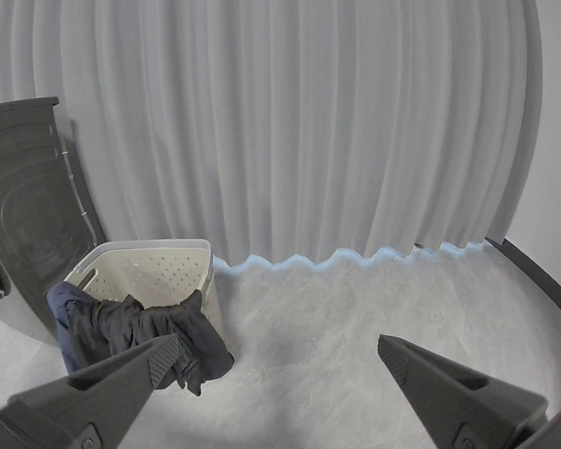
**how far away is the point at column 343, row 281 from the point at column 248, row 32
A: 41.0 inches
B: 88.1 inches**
A

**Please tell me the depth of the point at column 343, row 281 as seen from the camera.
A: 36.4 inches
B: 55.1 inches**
A

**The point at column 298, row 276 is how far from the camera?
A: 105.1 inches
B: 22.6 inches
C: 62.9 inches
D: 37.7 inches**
D

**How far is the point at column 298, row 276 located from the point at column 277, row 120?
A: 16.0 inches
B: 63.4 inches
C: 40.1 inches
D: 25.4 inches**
D

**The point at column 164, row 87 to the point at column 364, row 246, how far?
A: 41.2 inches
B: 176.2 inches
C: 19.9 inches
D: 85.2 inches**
A

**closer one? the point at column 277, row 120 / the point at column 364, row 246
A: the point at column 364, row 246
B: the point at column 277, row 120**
B

